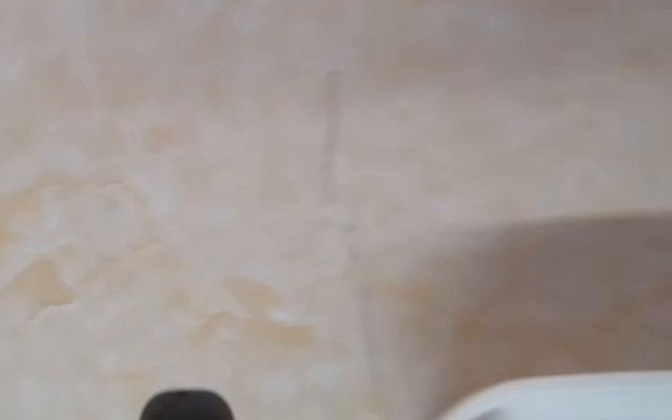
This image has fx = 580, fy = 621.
Give me the range from the camera to the surface at (98, 393). Use a full sentence.
=> Looking through the camera, the surface at (98, 393) is about 0.269 metres away.
please estimate depth for the surface at (537, 302)
Use a full sentence.
=> The depth of the surface at (537, 302) is 0.295 metres.
What's the z-distance of the surface at (391, 410) from the camera? Use a full sentence.
=> From where the picture was taken, the surface at (391, 410) is about 0.277 metres away.
Can you tell how far the surface at (68, 94) is from the camera? Use a full sentence.
=> The image puts the surface at (68, 94) at a depth of 0.309 metres.
What depth does the camera see the surface at (538, 234) at? Use a full sentence.
=> By my estimate, the surface at (538, 234) is 0.304 metres from the camera.
Give me the depth of the surface at (570, 145). Use a full sentence.
=> The camera sees the surface at (570, 145) at a depth of 0.315 metres.
